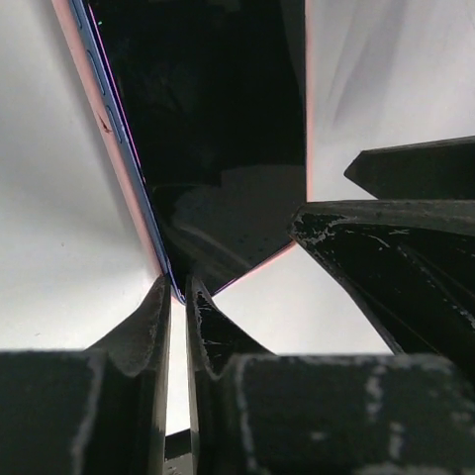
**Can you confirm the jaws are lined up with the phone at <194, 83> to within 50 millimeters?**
nope

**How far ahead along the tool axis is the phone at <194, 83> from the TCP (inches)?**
0.9

